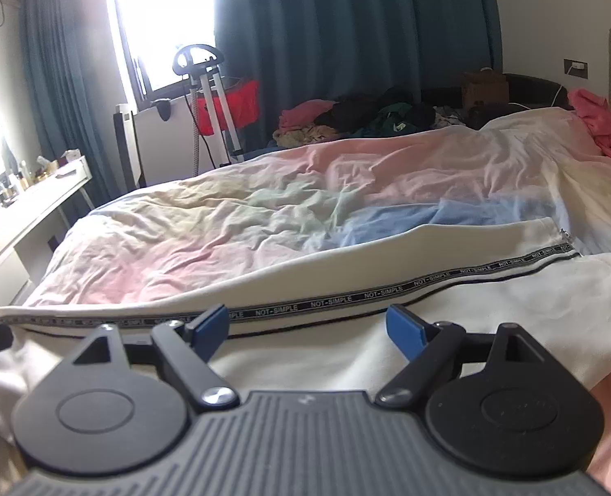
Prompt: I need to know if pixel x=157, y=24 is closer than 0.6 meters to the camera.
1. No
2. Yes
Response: 1.

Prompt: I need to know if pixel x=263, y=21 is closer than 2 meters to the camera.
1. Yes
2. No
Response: 1.

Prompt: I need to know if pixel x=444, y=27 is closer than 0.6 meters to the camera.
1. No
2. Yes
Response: 1.

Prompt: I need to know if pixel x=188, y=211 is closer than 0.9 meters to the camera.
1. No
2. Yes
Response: 2.

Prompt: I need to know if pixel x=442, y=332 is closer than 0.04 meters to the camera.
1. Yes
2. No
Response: 2.

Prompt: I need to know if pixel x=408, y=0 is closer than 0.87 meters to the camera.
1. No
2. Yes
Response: 1.

